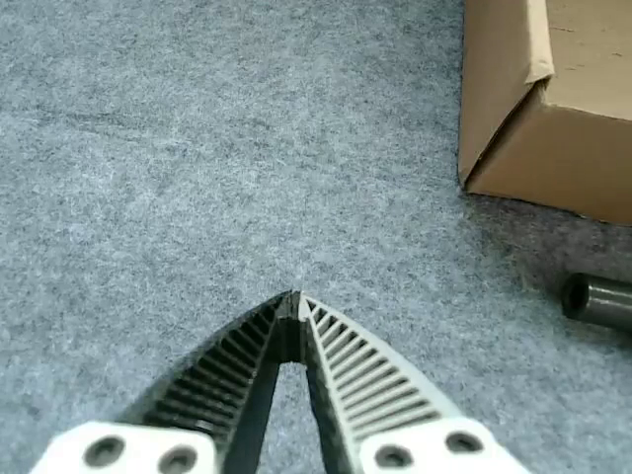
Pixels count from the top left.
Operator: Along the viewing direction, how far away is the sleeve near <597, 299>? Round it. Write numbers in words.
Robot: sixteen centimetres
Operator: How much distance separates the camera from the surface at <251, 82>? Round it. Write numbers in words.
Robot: twenty-one centimetres
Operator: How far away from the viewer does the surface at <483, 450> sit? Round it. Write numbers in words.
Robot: seven centimetres
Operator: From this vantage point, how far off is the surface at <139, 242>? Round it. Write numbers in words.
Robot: seventeen centimetres
